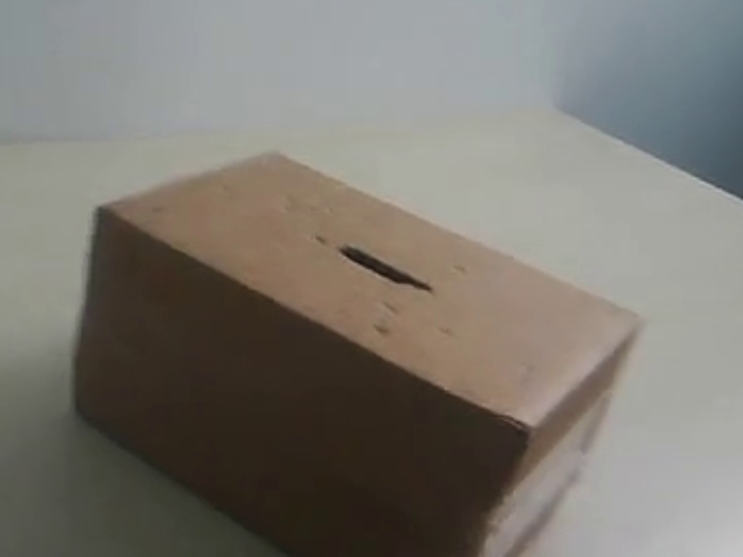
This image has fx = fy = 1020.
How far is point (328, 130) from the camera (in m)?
0.906
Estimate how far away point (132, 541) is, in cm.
41.7
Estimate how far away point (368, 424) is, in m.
0.380
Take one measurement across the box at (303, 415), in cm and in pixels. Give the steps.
Actual size ≈ 16.6 cm
Edge pixels: (252, 528), (398, 209)
Size in the image = √((398 − 252)² + (528 − 209)²) = 351 px
